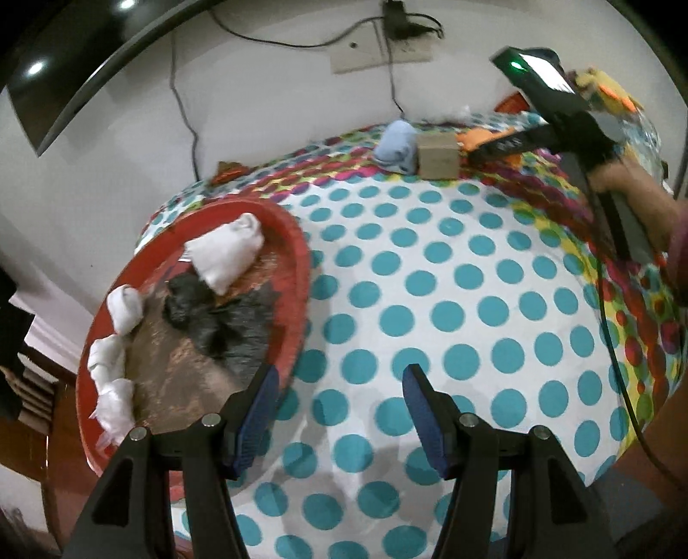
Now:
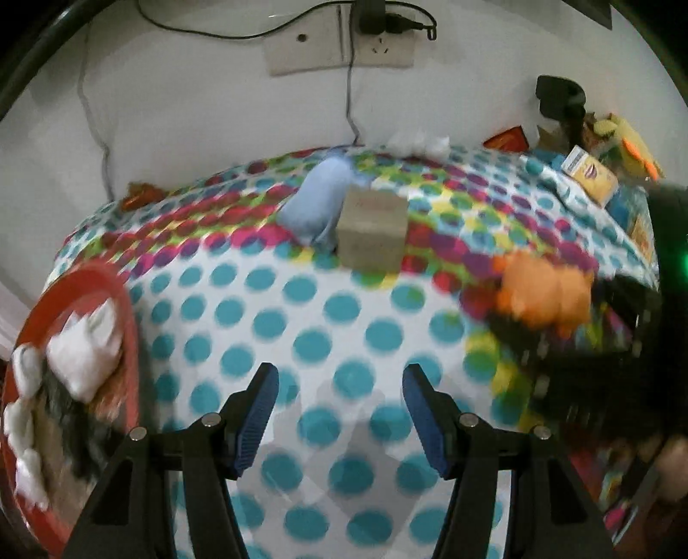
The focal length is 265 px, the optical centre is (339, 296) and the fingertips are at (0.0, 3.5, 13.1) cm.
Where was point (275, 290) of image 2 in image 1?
[382, 194]
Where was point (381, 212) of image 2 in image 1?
[441, 141]
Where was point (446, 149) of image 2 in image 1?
[468, 114]
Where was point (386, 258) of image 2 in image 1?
[449, 171]
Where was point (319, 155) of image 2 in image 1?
[378, 129]
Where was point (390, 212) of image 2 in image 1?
[446, 140]
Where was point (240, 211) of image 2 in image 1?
[334, 164]
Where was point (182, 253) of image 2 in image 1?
[295, 192]
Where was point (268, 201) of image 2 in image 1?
[354, 156]
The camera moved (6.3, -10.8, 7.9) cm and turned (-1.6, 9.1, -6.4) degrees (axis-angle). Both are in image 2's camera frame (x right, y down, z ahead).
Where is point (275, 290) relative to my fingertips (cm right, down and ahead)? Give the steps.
Same point in image 1: (382, 194)
Lens distortion: too large to triangulate
Estimated depth ≈ 18.9 cm
Right of the camera ≈ -4.7 cm
Down from the camera ≈ -0.5 cm
Offset = (right, down, depth) - fingertips = (-4.7, -0.5, 18.9) - (0.0, 3.5, 13.1) = (-4.7, -4.0, 5.8) cm
Would closing now pinch that exact spot? no
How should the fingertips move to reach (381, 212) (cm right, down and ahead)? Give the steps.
Same point in image 1: (441, 141)
Lens distortion: too large to triangulate
Estimated depth ≈ 16.5 cm
Right of the camera ≈ 2.7 cm
Down from the camera ≈ -5.5 cm
Offset = (right, down, depth) - fingertips = (2.7, -5.5, 16.5) - (0.0, 3.5, 13.1) = (2.7, -9.0, 3.4) cm
Would closing now pinch that exact spot? no
